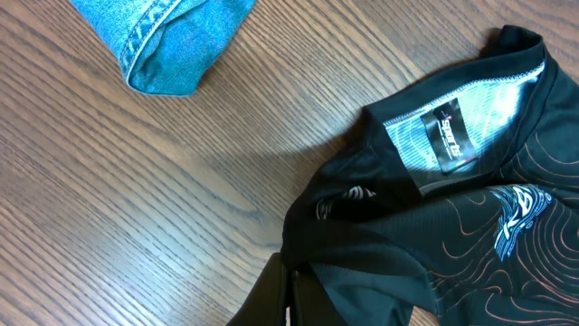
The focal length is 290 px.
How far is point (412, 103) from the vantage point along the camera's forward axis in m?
0.22

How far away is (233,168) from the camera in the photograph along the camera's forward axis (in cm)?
22.3

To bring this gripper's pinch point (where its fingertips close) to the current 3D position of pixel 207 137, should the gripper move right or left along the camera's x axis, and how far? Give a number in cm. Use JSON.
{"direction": "left", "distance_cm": 6.1}

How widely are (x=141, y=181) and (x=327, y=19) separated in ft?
0.60

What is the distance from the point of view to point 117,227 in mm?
224

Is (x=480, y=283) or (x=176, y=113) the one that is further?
(x=480, y=283)

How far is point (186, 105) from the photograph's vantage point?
0.22 meters

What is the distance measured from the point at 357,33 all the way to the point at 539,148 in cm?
17.0

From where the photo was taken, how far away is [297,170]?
22.6 cm

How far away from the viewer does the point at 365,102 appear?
222 millimetres

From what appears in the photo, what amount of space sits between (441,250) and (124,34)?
0.887 ft

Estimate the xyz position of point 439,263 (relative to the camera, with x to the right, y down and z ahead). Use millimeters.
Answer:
(120, 80, 235)

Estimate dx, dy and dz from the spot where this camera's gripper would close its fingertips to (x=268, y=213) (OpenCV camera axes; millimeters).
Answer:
(-16, 5, 133)

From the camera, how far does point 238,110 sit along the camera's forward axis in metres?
0.22

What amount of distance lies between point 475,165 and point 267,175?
165 millimetres

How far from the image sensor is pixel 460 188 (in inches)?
9.25

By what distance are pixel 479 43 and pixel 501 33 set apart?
0.02 metres

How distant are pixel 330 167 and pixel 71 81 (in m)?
0.20

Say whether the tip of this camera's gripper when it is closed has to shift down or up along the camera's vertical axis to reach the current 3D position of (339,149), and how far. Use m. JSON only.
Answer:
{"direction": "up", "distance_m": 0.044}

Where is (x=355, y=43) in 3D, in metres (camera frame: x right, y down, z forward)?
(0.048, -0.089, 0.217)

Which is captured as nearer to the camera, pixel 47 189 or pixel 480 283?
pixel 47 189

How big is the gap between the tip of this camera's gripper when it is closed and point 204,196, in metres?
0.14

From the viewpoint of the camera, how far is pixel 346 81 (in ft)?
0.72

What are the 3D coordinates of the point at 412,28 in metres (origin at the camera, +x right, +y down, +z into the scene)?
(0.090, -0.101, 0.217)

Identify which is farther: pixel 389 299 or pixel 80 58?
pixel 389 299
